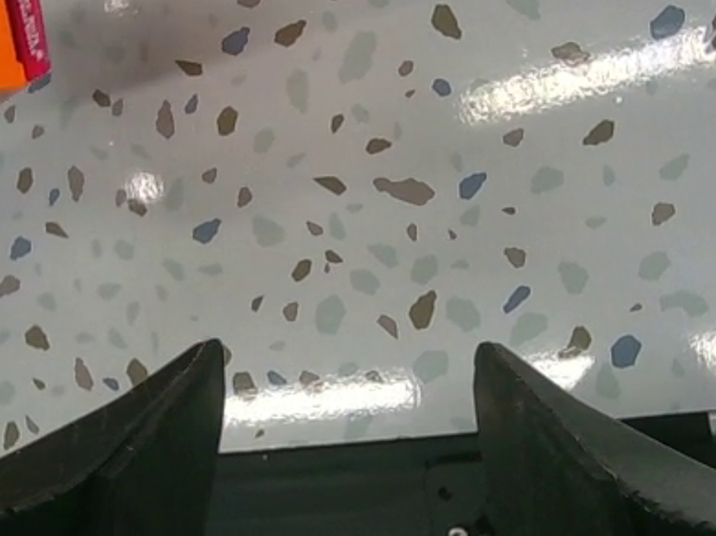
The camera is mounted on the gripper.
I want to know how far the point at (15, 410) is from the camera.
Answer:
46cm.
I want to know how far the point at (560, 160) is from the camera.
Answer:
33cm.
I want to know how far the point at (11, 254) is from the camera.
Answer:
45cm.
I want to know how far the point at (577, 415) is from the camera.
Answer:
10cm.
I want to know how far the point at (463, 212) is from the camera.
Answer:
35cm.
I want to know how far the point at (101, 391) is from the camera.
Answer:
43cm.
